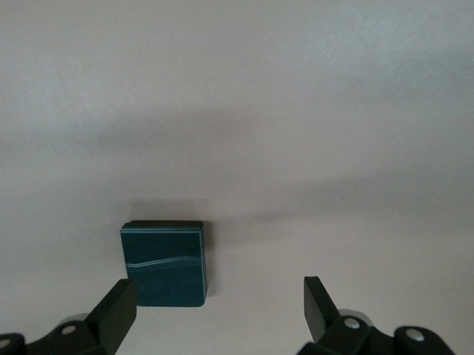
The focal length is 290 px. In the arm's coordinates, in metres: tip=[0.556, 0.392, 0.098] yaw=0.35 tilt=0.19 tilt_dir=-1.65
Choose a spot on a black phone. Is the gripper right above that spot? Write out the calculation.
Black phone: at (164, 263)
Going straight down, the gripper lands at: (233, 215)
Gap right in the image ~ -0.059 m
Gap up in the image ~ -0.038 m
Image right, in the arm's axes = (cos(yaw), sin(yaw)) = (cos(0.35), sin(0.35)) = (0.939, 0.343)
Image up, in the arm's axes = (-sin(yaw), cos(yaw)) = (-0.343, 0.939)
Move = gap right * image right + gap up * image up = -0.059 * (0.939, 0.343) + (-0.038) * (-0.343, 0.939) = (-0.042, -0.056) m
Goal = tip + move = (0.556, 0.392) + (-0.042, -0.056) = (0.514, 0.336) m
Length of the move = sqrt((-0.042)**2 + (-0.056)**2) = 0.070 m
Lined up (within 0.02 m)? 0.070 >= 0.02, so no
